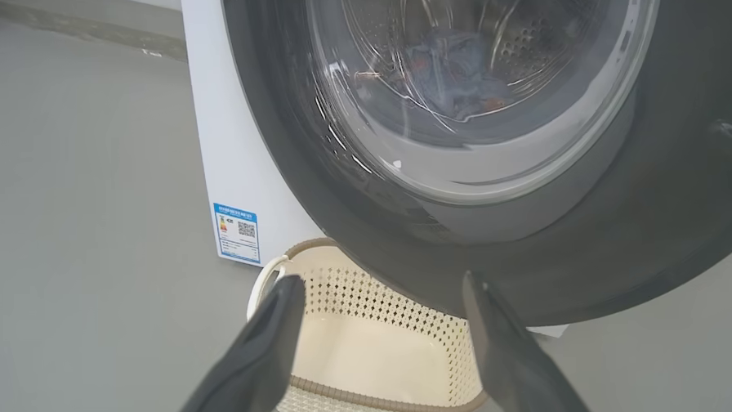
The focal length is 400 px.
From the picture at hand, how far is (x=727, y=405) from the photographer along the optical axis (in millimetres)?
572

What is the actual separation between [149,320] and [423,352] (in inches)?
16.05

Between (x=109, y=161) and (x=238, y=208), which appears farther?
(x=109, y=161)

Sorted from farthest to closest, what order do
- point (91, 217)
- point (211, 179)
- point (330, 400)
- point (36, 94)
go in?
1. point (36, 94)
2. point (91, 217)
3. point (211, 179)
4. point (330, 400)

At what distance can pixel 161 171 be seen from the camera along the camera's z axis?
875 mm

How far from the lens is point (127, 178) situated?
0.844 meters

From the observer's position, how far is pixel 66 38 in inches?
51.72

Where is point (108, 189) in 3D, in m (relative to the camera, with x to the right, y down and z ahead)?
(-0.506, -0.033, 0.814)

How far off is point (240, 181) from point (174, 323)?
23.6 centimetres

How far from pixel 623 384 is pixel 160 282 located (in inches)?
29.44

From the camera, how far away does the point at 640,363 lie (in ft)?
2.043

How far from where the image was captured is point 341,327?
623 mm

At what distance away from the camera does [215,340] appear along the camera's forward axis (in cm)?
58.7

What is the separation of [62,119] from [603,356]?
125.1cm

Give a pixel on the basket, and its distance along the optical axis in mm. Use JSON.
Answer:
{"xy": [380, 405], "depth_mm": 392}

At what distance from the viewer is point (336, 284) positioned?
60.4 cm

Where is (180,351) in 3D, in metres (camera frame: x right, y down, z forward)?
(-0.257, 0.203, 0.568)

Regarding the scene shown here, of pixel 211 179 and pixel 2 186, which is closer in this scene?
pixel 211 179
